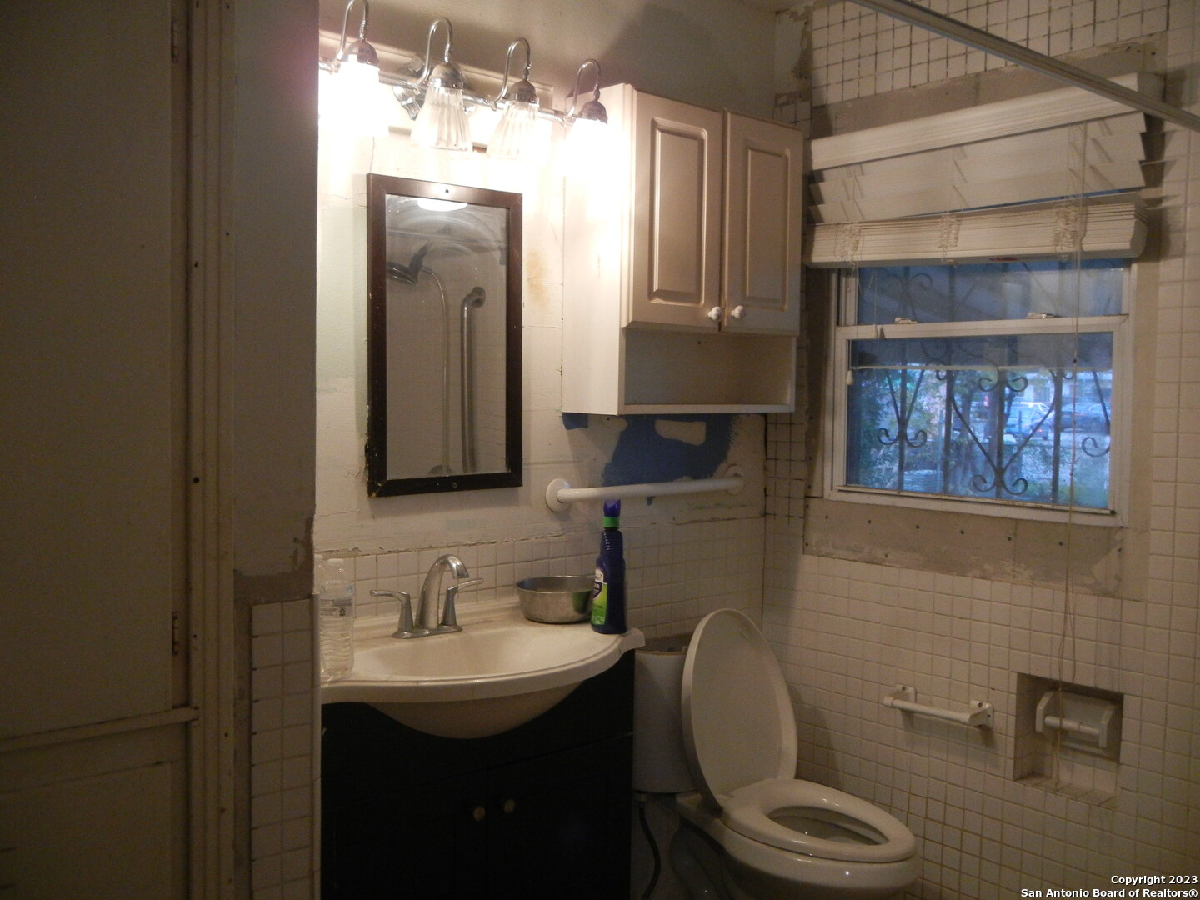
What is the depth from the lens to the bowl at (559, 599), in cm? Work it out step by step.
Edge pixels: (516, 589), (593, 589)
Real size across the line of sight ≈ 16.2 cm
Size in pixels = 593 - 516 = 77 px
Focal length ≈ 1180 px
Distance = focal length · real size / size in pixels = 1180 · 16.2 / 77 = 248.3 cm
